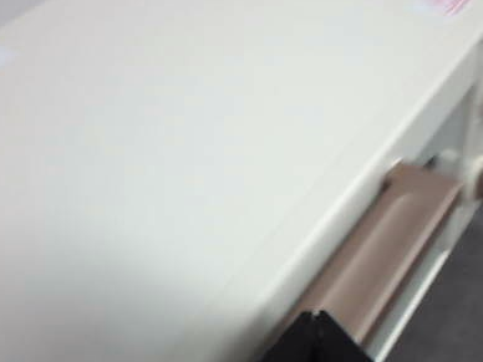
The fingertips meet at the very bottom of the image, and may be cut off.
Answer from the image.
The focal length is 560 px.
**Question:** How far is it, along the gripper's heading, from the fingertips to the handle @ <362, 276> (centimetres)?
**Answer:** That'd be 7 cm.

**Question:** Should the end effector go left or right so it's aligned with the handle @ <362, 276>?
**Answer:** Pretty sure it's right.

